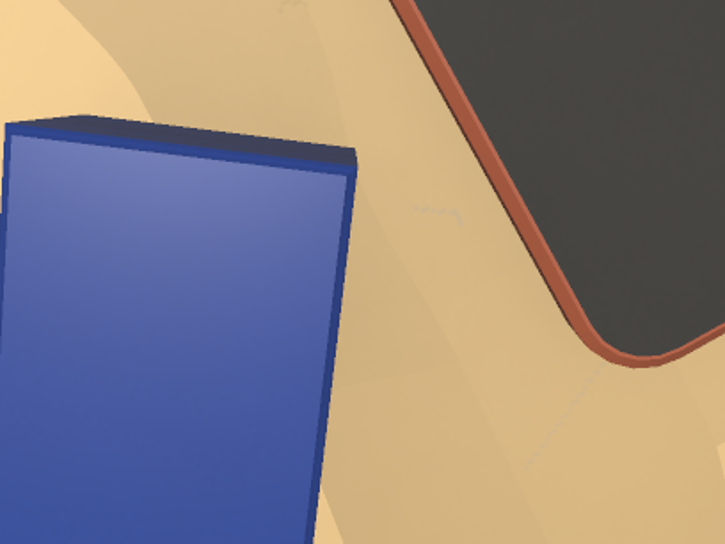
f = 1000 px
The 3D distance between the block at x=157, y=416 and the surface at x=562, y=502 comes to 6.2 cm.
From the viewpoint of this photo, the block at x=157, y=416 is 10.0 cm away.
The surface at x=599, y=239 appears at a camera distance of 12.1 cm.
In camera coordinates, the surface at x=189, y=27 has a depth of 12.4 cm.
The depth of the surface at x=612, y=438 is 13.5 cm.
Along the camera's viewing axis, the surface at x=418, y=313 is 13.1 cm out.
